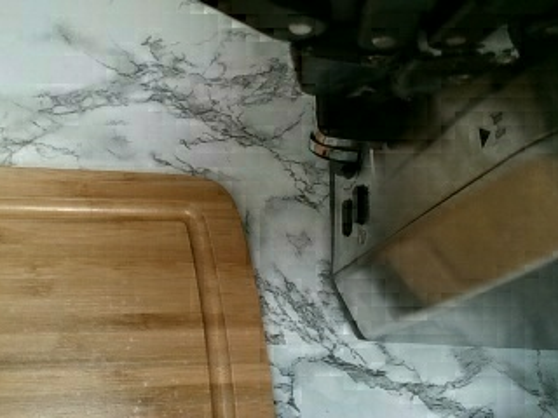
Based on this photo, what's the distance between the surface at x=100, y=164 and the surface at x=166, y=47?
7.9 centimeters
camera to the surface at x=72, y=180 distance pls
23.9 centimeters
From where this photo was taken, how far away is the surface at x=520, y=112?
13.0 centimeters
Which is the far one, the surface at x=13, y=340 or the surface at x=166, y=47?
the surface at x=166, y=47
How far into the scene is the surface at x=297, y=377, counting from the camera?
25.1 centimeters
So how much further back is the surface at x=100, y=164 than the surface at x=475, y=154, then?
12.0 centimeters
